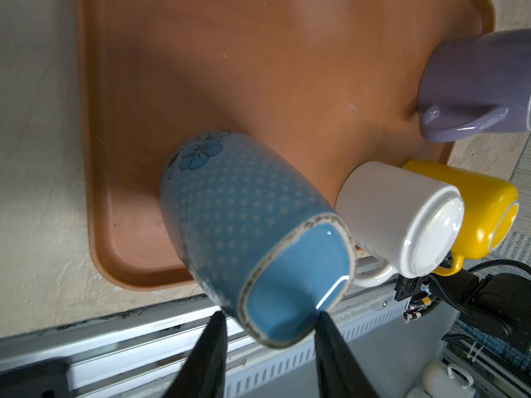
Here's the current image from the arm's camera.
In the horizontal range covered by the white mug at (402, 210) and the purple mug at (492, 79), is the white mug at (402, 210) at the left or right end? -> left
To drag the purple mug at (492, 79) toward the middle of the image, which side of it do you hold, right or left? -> left
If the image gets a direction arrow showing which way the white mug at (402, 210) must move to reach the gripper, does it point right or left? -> left
